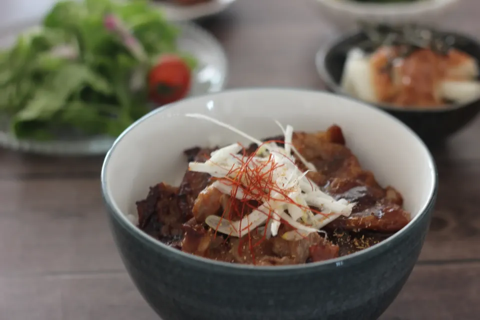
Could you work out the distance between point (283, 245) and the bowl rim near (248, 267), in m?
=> approx. 0.049 metres
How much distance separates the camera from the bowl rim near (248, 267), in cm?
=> approx. 34.1 centimetres
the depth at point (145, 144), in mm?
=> approx. 445 millimetres
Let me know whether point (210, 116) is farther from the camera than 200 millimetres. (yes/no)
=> yes
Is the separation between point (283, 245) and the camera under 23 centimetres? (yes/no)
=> no
